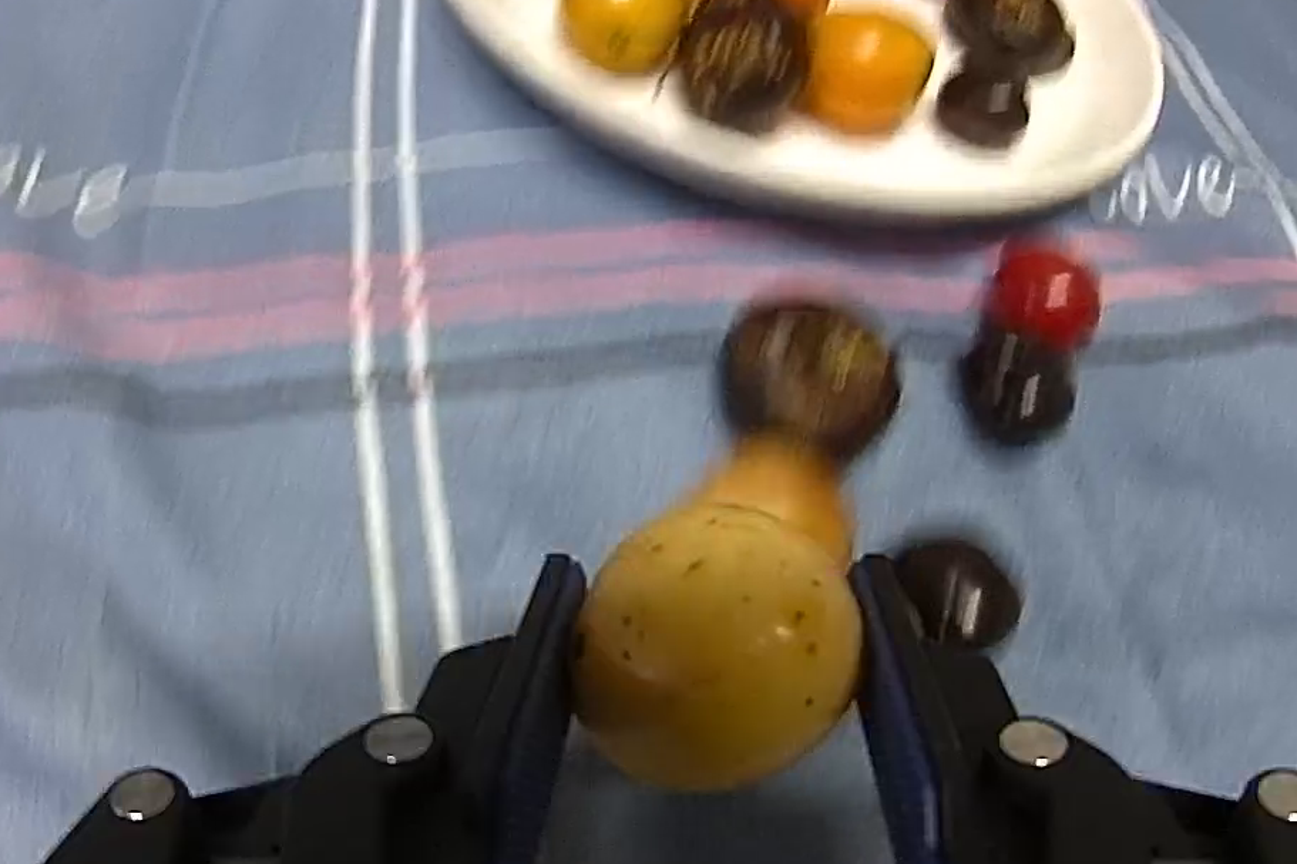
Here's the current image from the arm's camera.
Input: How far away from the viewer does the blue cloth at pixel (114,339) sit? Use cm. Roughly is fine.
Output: 18 cm or so.
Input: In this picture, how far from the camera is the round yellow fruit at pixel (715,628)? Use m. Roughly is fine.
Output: About 0.10 m.
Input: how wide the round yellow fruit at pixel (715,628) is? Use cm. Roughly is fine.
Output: I'd put it at 3 cm.
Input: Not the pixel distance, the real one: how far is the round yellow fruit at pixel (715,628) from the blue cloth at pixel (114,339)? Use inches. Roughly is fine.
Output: Around 7 in.
